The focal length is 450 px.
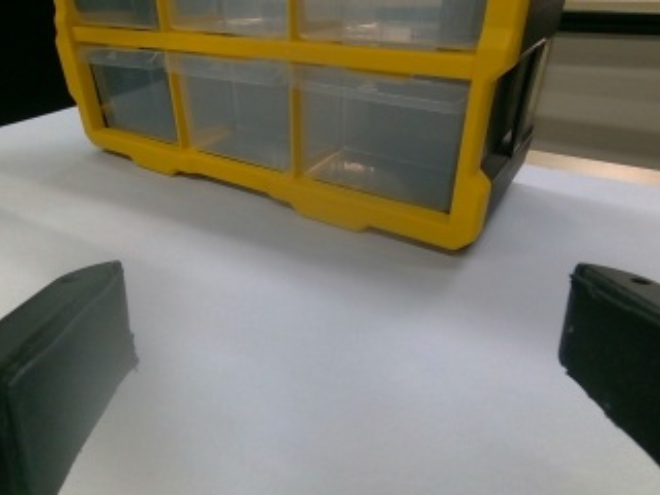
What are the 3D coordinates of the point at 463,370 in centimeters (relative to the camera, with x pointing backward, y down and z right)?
(-20.5, 5.5, 5.9)

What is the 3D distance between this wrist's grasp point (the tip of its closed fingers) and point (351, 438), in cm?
9.1

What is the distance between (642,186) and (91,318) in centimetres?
42.1

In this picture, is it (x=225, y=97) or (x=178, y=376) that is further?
(x=225, y=97)

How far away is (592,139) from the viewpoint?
1.128m

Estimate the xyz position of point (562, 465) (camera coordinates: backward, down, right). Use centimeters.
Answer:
(-16.7, 7.9, 8.4)

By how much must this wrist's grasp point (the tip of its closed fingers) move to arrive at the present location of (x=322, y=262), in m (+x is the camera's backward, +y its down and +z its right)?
(-0.162, 0.003, -0.007)

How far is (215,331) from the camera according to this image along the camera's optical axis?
0.731ft

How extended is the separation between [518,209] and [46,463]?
13.20 inches

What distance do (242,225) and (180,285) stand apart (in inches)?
2.92

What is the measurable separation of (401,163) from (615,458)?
0.184m

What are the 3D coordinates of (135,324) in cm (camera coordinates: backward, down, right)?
(-22.4, 4.0, -10.0)

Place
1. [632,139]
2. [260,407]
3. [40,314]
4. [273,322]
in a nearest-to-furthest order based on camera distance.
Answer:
[40,314] < [260,407] < [273,322] < [632,139]

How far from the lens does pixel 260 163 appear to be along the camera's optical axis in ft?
1.136

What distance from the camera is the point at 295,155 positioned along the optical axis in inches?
12.51

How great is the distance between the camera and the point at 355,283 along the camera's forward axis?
0.258 meters

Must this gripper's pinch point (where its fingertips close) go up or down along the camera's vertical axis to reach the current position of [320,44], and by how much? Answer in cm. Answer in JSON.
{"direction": "up", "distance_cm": 12.7}

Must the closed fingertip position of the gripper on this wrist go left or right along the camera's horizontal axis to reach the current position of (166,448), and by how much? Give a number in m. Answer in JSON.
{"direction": "left", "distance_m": 0.065}

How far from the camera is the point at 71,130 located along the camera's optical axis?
19.56 inches

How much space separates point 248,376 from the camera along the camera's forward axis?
19.9cm

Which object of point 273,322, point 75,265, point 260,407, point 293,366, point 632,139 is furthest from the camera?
point 632,139

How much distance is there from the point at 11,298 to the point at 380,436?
0.215 metres

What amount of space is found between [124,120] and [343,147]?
0.782 ft

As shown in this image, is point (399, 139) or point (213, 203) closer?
point (399, 139)

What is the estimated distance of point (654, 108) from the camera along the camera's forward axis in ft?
3.381

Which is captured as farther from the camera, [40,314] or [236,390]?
[236,390]

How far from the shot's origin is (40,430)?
58 millimetres
